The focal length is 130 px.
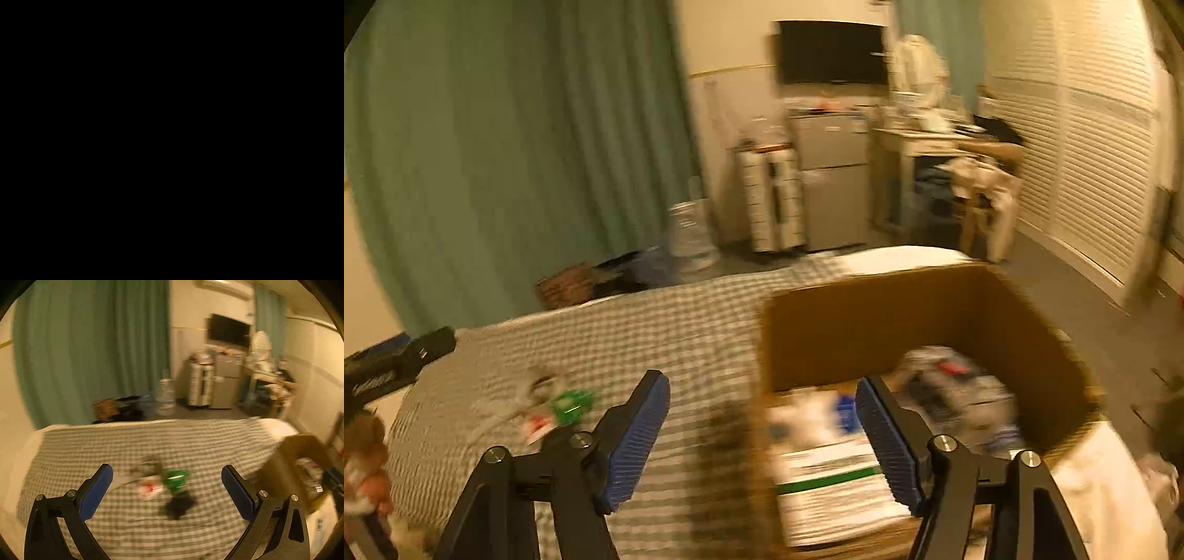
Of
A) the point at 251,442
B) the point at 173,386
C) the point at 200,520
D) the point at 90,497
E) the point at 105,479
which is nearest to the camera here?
the point at 90,497

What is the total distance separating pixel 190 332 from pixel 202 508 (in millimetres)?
2040

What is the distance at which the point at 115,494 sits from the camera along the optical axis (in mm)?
304

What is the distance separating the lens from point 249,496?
0.203 feet

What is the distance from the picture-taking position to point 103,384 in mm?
1616

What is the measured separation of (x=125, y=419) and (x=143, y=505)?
1359mm

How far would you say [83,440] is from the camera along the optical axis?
0.45 m

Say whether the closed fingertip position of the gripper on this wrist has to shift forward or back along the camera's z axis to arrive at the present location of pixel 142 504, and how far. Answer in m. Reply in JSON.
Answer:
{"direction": "forward", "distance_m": 0.159}

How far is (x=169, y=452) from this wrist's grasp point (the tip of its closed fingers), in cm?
29.2

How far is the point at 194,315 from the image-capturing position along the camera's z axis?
1.38 meters

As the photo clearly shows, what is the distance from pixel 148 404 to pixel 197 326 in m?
1.36

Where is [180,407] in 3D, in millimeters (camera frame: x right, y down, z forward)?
(192, -294, 1898)

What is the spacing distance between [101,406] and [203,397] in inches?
52.85

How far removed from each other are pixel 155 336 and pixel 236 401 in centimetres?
167.7

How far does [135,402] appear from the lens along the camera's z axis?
67.91 inches

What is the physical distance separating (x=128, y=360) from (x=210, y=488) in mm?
2018

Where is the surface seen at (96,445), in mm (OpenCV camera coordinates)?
(-258, 66, 436)

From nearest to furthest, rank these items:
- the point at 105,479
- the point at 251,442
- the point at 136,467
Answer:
the point at 105,479 → the point at 136,467 → the point at 251,442

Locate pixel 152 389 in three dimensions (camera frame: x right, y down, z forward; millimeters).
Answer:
(-230, -618, 2082)

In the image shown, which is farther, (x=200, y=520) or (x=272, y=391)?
(x=272, y=391)

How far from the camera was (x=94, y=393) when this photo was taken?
140.3 centimetres

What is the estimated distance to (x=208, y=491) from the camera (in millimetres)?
312

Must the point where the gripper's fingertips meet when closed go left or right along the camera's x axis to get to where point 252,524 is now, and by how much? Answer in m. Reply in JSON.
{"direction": "right", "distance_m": 0.043}

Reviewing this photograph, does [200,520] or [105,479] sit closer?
[105,479]

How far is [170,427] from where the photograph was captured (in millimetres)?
506

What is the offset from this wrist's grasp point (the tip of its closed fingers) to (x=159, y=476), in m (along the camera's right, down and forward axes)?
(-0.021, 0.101, 0.218)

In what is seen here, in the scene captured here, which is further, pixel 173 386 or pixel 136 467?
pixel 173 386
